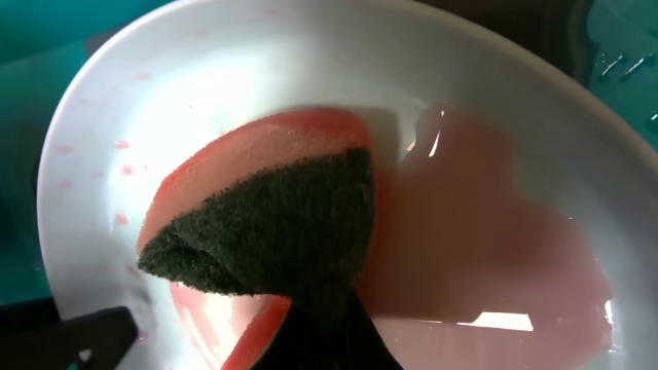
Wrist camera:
The red sponge at (266,222) to the point at (165,155), how far? Roughly is fine. Tell me briefly.
Answer:
Looks like 5 cm.
The point at (30,171) to the point at (478,315), how far? Roughly is fine. Tell me briefly.
Answer:
Looks like 18 cm.
The point at (405,257) to the point at (559,271), how far? Roughly is fine. Tell me briefly.
Answer:
Looks like 4 cm.
The point at (520,345) to the point at (106,154), how far? Roughly is fine. Tell me briefly.
Answer:
Looks like 14 cm.
Which is at a greater distance from the camera, the point at (520,345) or the point at (106,154)? Tell me briefly.
Answer:
The point at (106,154) is further.
